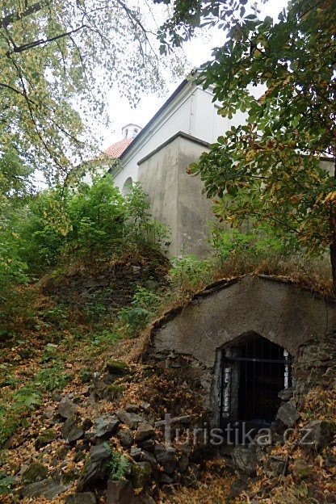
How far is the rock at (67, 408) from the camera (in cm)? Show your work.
Opposite edges: (61, 399), (75, 414)
Physical size ≈ 28.7 cm
Size in the image = sqrt((75 - 61)^2 + (414 - 399)^2) = 21 px
Focal length ≈ 350 px
Depth = focal length * physical size / size in the image = 350 * 28.7 / 21 = 478.3 cm
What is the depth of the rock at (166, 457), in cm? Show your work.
Opposite edges: (162, 443), (168, 474)
Physical size ≈ 38.1 cm
Size in the image = sqrt((168 - 162)^2 + (474 - 443)^2) = 32 px
Depth = focal length * physical size / size in the image = 350 * 38.1 / 32 = 416.7 cm
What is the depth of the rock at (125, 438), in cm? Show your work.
Opposite edges: (126, 428), (126, 448)
Physical size ≈ 24.1 cm
Size in the image = 448 - 428 = 20 px
Depth = focal length * physical size / size in the image = 350 * 24.1 / 20 = 421.8 cm
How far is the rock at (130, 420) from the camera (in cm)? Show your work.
Opposite edges: (116, 411), (138, 426)
Physical size ≈ 33.4 cm
Size in the image = sqrt((138 - 116)^2 + (426 - 411)^2) = 27 px
Depth = focal length * physical size / size in the image = 350 * 33.4 / 27 = 433.0 cm
